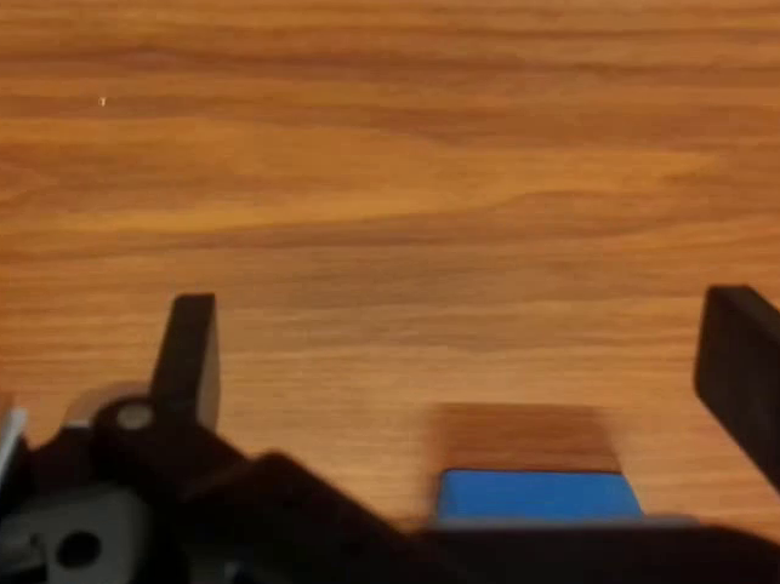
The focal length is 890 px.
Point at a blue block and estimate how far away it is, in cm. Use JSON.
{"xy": [536, 494], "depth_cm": 28.5}
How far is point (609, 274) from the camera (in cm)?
26.2
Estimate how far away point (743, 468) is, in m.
0.294
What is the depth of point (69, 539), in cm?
10.8
